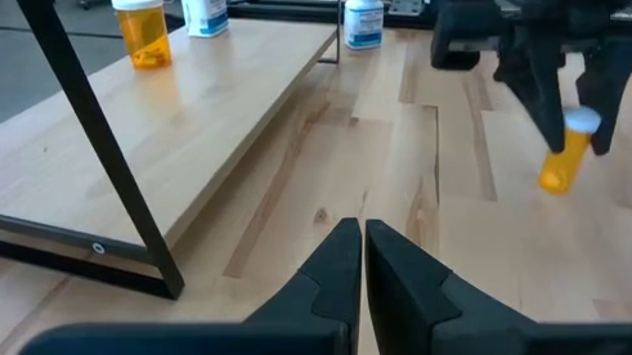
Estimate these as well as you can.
**Question:** Suppose the picture is rotated 270 degrees clockwise. Is the orange medicine bottle located at 560,167 then in the bottom or top half?
**Answer:** Top.

**Question:** Always grabbing the leftmost remaining item in view, which of the white cap located at 134,0 or the orange medicine bottle located at 560,167 gets picked second?
**Answer:** The orange medicine bottle.

**Question:** Does a band rising from the image's bottom edge touch the white cap located at 134,0 before it touches the orange medicine bottle located at 560,167?
**Answer:** No.

